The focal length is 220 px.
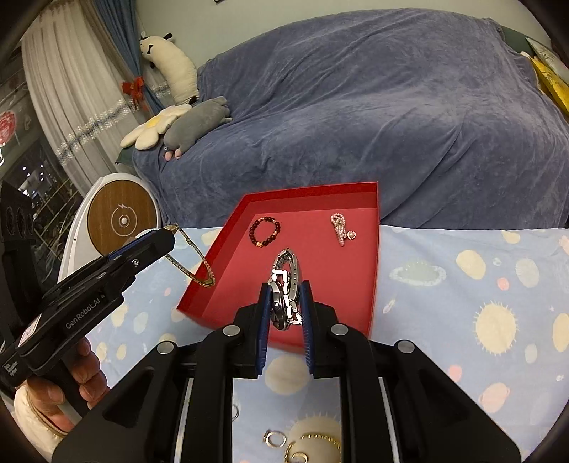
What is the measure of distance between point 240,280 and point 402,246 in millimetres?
236

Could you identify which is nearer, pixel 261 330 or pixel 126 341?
pixel 261 330

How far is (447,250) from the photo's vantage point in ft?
0.750

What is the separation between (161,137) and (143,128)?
169 millimetres

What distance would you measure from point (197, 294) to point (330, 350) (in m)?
0.269

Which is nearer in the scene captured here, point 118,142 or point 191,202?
point 191,202

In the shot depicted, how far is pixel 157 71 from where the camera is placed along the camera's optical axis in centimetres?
129.1

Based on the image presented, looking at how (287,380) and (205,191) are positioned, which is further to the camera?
(205,191)

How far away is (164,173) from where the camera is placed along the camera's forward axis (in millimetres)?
1036

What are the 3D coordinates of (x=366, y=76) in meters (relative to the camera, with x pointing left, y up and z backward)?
(-0.357, 0.682, -0.737)

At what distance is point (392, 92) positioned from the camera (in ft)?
2.209

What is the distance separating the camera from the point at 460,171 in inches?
19.50

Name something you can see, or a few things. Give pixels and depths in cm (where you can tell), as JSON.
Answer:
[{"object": "silver watch", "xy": [285, 285]}, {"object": "bead bracelet", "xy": [265, 232]}, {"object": "red tray", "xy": [370, 256], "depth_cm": 27.0}]

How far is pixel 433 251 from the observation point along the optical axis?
23.6cm

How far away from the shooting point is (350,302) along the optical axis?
0.781 ft

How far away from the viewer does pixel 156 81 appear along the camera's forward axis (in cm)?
132.6

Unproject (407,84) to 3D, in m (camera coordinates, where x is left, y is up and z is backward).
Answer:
(-0.516, 0.619, -0.663)

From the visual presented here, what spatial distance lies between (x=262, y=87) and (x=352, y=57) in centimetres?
51.7
